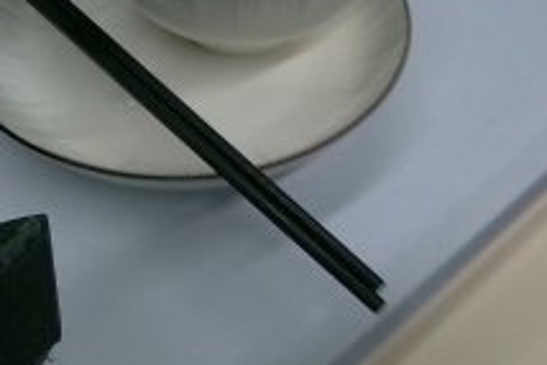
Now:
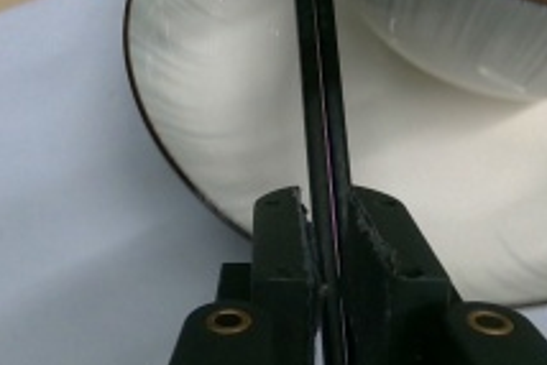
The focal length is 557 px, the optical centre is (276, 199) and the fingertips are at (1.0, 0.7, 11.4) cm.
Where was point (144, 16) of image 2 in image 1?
out of view
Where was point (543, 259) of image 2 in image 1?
[283, 156]
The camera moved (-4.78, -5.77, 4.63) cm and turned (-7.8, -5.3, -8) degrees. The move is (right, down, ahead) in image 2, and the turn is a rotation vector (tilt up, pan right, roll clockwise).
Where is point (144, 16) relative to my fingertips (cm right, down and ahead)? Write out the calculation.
Same point in image 1: out of view, so can't triangulate
Depth by eye ~ 16.4 cm
Right of the camera = (x - centre x) * depth / focal length = (144 - 276) * 16.4 / 557 = -3.9 cm
Down from the camera = (y - centre y) * depth / focal length = (16 - 199) * 16.4 / 557 = -5.4 cm
Offset = (right, down, depth) - fingertips = (-3.9, -5.4, 16.4) - (1.0, 0.7, 11.4) = (-4.9, -6.1, 5.0) cm
Between the fingers? no
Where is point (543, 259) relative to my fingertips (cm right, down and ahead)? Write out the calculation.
Same point in image 1: (283, 156)
Lens distortion: small
Without the rotation = (283, 156) rotated by (7.8, 5.3, 8) degrees = (347, 83)
Disparity in x = 347 - 543 = -196 px
Pixels from centre = 347 - 276 = 71 px
Depth = (focal length * move right - pixels from centre * move ahead) / disparity = (557 * (-4.78) - 71 * 4.63) / (-196) = (-2662.46 - 328.73) / (-196) = -2991.19 / (-196) = 15.3 cm
Right of the camera = (x - centre x) * depth / focal length = (543 - 276) * 15.3 / 557 = 7.3 cm
Down from the camera = (y - centre y) * depth / focal length = (259 - 199) * 15.3 / 557 = 1.6 cm
Offset = (right, down, depth) - fingertips = (7.3, 1.6, 15.3) - (1.0, 0.7, 11.4) = (6.3, 0.9, 3.9) cm
Between the fingers? no
